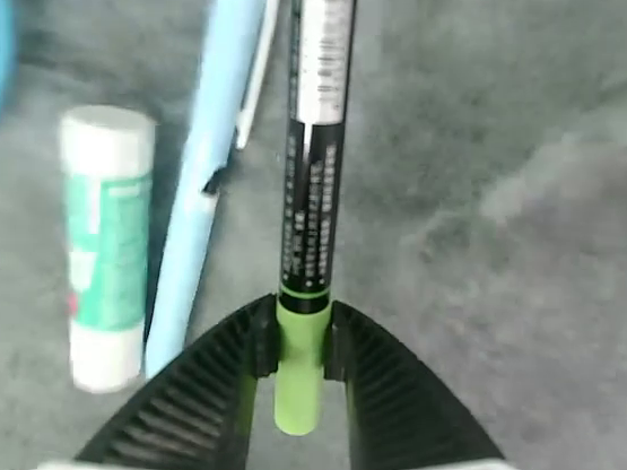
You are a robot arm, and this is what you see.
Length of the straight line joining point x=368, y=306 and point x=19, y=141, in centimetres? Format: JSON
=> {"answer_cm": 11.1}
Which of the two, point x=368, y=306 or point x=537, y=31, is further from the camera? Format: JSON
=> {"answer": "point x=368, y=306"}
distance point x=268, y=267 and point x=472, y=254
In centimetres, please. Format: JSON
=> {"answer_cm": 6.1}
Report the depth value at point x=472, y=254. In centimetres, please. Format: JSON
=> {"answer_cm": 15.0}
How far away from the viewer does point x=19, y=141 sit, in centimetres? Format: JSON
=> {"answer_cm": 14.2}
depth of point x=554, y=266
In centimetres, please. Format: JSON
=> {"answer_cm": 15.0}
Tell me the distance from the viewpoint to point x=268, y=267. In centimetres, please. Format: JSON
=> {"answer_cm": 15.6}
